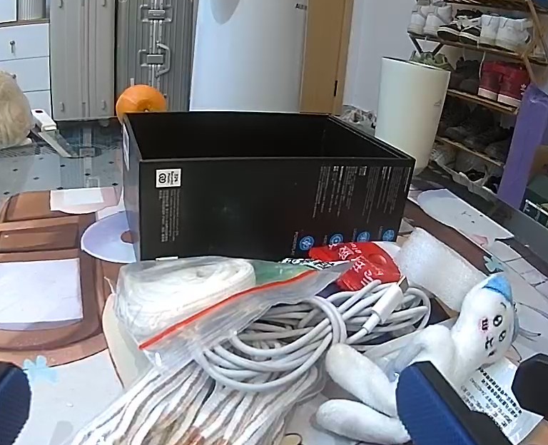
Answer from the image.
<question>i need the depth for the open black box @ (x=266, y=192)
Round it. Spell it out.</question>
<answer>Twenty-five centimetres</answer>
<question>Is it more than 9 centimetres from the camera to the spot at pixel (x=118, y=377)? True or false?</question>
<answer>True</answer>
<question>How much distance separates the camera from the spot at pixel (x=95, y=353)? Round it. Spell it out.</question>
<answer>Nineteen centimetres</answer>
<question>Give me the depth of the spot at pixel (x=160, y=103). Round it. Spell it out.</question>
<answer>Fifty-one centimetres</answer>
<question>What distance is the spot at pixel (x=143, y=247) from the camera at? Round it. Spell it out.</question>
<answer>Twenty-three centimetres</answer>
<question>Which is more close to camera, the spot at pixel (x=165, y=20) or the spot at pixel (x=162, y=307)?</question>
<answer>The spot at pixel (x=162, y=307)</answer>
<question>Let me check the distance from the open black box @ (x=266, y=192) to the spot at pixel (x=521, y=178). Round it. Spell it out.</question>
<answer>One hundred forty-seven centimetres</answer>
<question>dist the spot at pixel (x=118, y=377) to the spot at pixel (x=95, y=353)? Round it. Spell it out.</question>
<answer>Two centimetres</answer>
